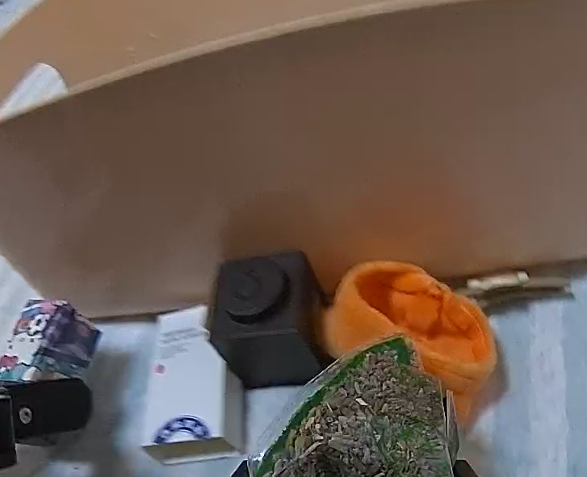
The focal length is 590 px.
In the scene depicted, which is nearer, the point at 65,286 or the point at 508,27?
the point at 508,27

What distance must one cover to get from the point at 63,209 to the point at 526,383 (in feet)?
0.565

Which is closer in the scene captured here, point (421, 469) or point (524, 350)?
point (421, 469)

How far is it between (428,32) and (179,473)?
16.4 centimetres

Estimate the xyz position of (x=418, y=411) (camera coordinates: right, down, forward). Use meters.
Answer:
(0.026, 0.036, 0.122)

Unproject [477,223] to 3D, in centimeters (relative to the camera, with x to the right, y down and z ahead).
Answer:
(6.1, -0.6, 19.4)

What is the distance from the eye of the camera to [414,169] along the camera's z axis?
7.07 inches

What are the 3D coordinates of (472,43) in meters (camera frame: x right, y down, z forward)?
(0.044, -0.051, 0.145)

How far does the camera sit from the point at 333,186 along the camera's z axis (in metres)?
0.187

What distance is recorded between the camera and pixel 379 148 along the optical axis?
174mm

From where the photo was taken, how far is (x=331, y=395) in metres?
0.125

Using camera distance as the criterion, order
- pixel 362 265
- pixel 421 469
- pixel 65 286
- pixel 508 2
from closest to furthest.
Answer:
pixel 421 469 < pixel 508 2 < pixel 362 265 < pixel 65 286

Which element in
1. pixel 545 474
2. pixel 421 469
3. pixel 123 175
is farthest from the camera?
pixel 123 175

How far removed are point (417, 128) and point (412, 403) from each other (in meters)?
0.081

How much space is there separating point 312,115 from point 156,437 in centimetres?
11.9

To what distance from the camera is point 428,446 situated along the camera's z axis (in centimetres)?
11.5

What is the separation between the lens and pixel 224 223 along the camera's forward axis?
7.97 inches

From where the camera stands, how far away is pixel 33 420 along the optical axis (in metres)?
0.170

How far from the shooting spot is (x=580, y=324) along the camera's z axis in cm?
19.8

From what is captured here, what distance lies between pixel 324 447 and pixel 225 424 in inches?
3.56

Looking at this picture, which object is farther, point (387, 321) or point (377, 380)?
point (387, 321)

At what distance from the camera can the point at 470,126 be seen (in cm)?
16.5

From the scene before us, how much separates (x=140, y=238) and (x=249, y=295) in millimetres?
48
